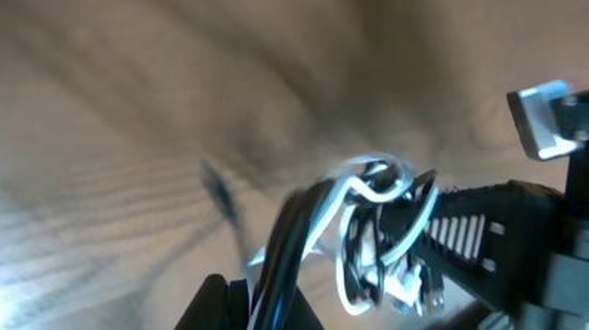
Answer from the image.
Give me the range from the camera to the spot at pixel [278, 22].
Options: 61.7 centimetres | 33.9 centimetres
33.9 centimetres
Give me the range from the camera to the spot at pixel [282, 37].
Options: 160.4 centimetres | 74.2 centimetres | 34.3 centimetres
34.3 centimetres
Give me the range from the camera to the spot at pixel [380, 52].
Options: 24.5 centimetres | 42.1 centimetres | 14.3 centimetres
42.1 centimetres
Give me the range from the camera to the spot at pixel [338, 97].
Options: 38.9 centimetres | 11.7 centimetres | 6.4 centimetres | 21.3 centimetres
38.9 centimetres
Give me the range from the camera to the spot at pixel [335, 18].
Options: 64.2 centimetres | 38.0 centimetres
38.0 centimetres
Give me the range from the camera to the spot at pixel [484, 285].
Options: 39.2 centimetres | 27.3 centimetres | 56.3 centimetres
27.3 centimetres
